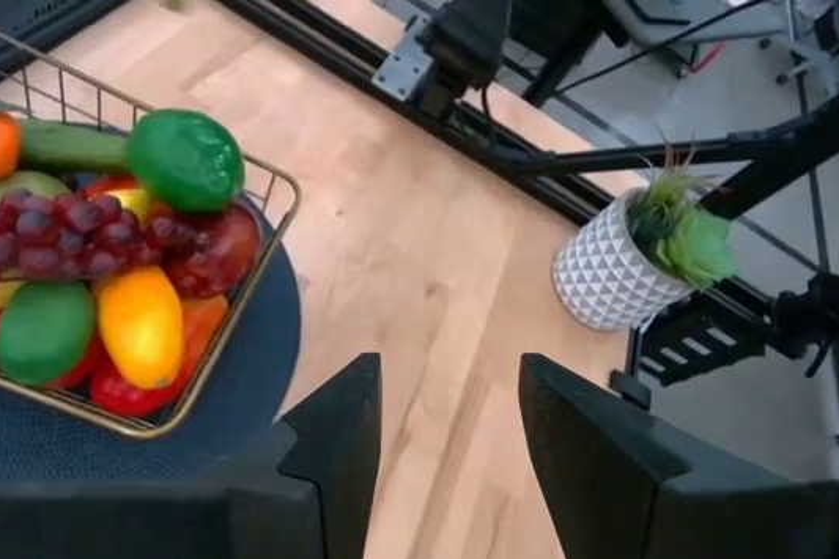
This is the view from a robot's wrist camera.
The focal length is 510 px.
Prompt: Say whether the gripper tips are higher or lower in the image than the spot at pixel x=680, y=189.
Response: Lower

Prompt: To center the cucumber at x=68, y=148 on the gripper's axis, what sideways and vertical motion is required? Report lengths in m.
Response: Left 0.251 metres / up 0.026 metres

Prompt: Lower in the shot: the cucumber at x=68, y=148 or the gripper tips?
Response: The gripper tips

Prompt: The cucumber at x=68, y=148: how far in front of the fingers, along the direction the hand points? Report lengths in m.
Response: 0.278 metres

